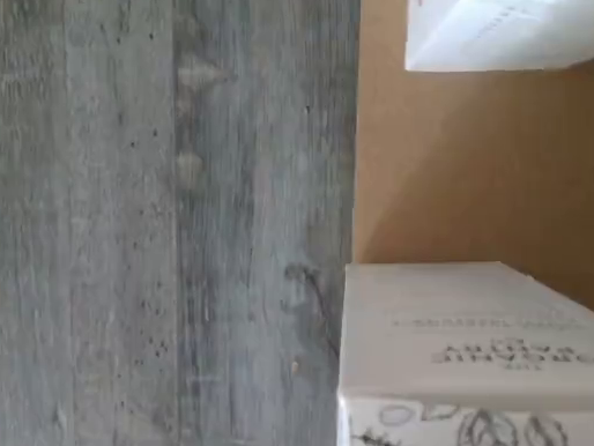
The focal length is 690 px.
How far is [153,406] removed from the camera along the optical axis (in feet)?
1.250

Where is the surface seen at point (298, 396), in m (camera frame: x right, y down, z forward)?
(0.001, 0.094, 0.378)

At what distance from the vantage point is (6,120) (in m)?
0.368

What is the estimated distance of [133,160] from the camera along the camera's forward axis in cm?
36.8

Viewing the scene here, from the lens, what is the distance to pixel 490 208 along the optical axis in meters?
0.291

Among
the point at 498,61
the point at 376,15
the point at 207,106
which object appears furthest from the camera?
the point at 207,106

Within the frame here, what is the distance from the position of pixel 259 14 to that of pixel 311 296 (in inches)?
5.86

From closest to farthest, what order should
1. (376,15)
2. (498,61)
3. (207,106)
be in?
(498,61)
(376,15)
(207,106)

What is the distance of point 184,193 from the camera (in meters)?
0.369

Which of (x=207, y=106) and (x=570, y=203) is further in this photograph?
(x=207, y=106)

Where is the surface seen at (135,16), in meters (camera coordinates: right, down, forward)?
(-0.082, -0.105, 0.360)

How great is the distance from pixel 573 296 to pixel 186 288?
0.637 ft

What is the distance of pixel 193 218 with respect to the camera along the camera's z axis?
370mm

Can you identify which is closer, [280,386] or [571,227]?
[571,227]

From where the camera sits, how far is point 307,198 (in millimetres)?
367

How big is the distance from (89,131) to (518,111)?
0.215 meters

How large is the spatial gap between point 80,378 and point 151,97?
0.505ft

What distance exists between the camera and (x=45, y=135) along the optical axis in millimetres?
368

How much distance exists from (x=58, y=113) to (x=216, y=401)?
17.2 cm

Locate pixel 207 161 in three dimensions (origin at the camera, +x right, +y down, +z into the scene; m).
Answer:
(-0.047, -0.032, 0.367)

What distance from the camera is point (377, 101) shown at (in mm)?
291

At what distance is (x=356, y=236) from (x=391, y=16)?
0.303 feet

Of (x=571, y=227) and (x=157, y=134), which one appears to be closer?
(x=571, y=227)
